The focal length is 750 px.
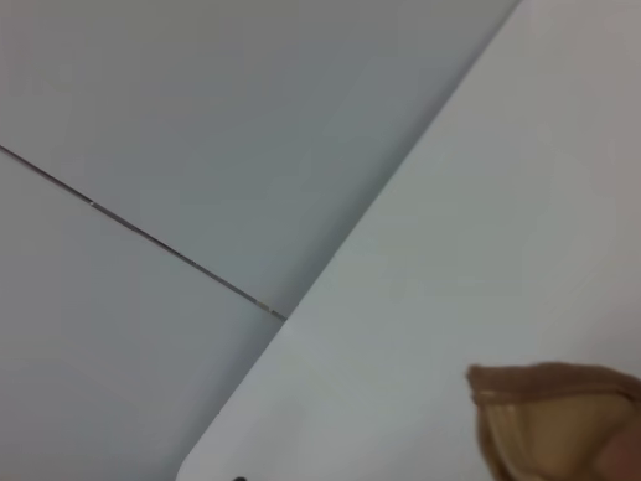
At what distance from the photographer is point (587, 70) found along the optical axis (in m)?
0.58

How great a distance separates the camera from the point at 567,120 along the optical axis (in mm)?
571

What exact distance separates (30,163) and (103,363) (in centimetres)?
19.9

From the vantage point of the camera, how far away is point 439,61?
0.72m

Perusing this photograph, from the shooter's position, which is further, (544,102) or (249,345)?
(249,345)

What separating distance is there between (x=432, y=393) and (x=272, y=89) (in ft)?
1.00

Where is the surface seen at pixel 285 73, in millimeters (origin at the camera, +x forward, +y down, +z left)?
(672, -150, 31)

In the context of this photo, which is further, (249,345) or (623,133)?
(249,345)

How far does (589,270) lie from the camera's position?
0.48 m

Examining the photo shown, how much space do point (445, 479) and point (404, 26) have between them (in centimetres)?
40.9

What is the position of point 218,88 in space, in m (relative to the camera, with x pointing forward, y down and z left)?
(0.654, -0.133, 0.089)

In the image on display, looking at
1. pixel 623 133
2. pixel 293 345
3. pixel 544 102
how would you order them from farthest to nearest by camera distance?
pixel 293 345, pixel 544 102, pixel 623 133

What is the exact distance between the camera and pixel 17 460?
696 millimetres

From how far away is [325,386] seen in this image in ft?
2.05

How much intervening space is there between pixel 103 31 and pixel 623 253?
1.389 feet

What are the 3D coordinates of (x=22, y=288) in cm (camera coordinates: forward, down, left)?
(64.9, 4.1, 25.7)

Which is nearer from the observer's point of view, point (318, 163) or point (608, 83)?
point (608, 83)

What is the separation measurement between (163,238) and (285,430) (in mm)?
204

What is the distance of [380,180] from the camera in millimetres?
743

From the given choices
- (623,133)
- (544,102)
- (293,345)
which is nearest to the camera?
(623,133)

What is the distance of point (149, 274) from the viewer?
688 millimetres

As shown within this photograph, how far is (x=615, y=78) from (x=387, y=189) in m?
0.23

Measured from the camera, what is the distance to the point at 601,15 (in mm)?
605
